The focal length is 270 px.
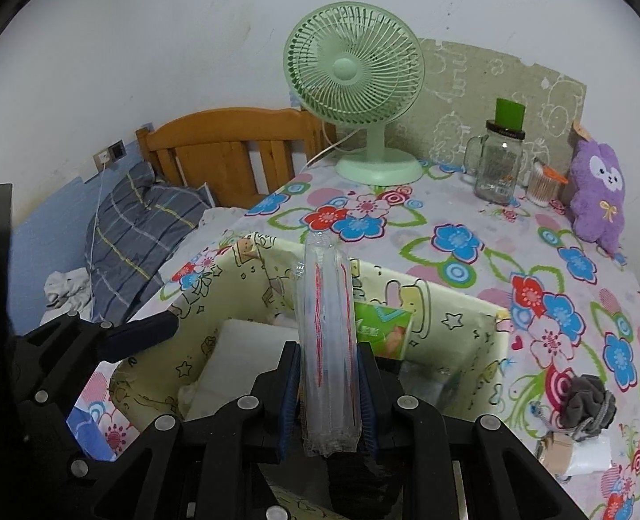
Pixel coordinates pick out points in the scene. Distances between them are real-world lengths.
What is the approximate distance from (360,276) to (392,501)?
0.467 ft

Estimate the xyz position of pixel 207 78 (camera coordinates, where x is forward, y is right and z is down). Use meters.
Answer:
(0.676, -0.358, -0.586)

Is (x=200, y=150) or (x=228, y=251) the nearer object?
(x=228, y=251)

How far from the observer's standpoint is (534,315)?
0.230m

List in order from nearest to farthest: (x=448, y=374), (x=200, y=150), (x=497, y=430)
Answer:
(x=497, y=430) → (x=448, y=374) → (x=200, y=150)

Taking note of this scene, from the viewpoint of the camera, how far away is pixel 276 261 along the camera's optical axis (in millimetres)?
210

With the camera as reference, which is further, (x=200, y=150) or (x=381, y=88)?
(x=200, y=150)

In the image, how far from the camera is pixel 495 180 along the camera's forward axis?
38.2 cm

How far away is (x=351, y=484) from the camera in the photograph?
116mm

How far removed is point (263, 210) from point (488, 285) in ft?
1.150

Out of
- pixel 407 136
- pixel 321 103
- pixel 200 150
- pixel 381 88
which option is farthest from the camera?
pixel 200 150

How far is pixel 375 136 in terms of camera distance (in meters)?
0.474

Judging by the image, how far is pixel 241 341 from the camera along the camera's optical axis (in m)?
0.170

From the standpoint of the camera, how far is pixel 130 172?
0.984 m

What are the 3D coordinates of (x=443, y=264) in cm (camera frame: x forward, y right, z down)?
(30.5, 14.9, 0.4)

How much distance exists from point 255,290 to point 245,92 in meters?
0.695

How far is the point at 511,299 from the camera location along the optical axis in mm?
251

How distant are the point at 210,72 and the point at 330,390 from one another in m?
0.922

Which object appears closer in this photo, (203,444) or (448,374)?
(203,444)

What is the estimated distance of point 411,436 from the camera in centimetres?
6.2

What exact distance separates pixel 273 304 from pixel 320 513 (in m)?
0.178

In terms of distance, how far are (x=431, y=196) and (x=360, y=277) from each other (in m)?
0.327

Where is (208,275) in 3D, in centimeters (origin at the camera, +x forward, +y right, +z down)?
(18.0, -7.8, 1.0)
